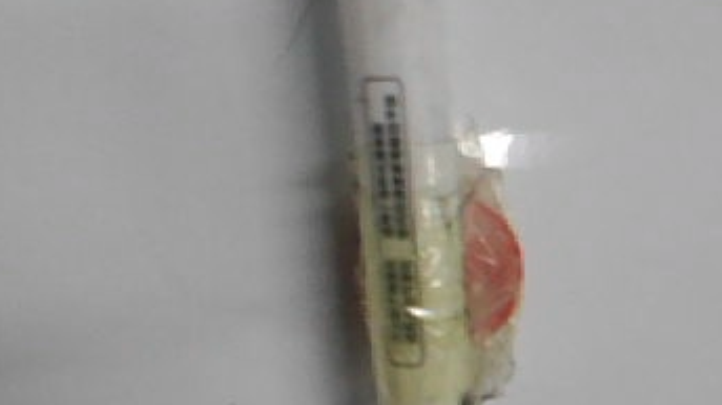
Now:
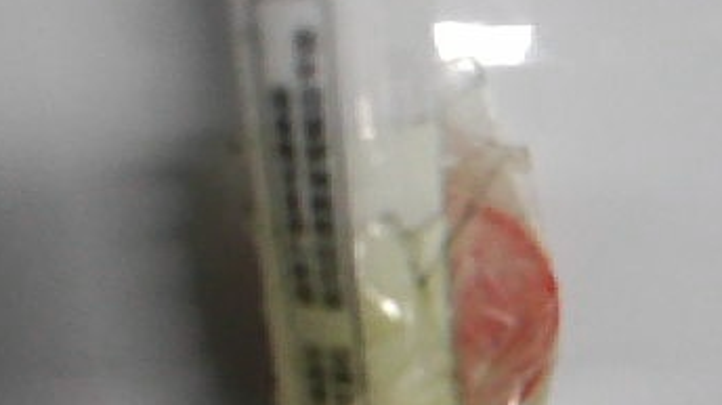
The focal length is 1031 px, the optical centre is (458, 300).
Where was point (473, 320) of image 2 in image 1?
[473, 259]
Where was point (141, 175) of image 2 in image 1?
[282, 191]
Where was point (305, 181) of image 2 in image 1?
[389, 170]
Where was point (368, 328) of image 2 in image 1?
[418, 250]
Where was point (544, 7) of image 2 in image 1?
[502, 88]
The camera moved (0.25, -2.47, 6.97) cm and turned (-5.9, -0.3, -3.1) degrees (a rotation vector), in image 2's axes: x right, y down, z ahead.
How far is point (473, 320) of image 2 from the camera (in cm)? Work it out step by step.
In image 1: (473, 259)
Lens distortion: small
With the camera's turn undone = (473, 259) rotated by (5.9, 0.3, 3.1) degrees = (484, 153)
Disparity in y = 153 - 320 = -167 px
Pixels from centre = 153 - 300 = -147 px
Depth = (focal length * move down - pixels from centre * move ahead) / disparity = (1031 * (-2.47) - (-147) * 6.97) / (-167) = (-2546.57 - (-1024.59)) / (-167) = -1521.98 / (-167) = 9.1 cm
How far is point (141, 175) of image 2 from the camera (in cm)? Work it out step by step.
In image 1: (282, 191)
Lens distortion: small
With the camera's turn undone = (282, 191) rotated by (5.9, 0.3, 3.1) degrees = (294, 73)
Disparity in x = 294 - 141 = 153 px
Pixels from centre = 294 - 458 = -164 px
Depth = (focal length * move right - pixels from centre * move ahead) / disparity = (1031 * 0.25 - (-164) * 6.97) / 153 = (257.75 - (-1143.08)) / 153 = 1400.83 / 153 = 9.2 cm
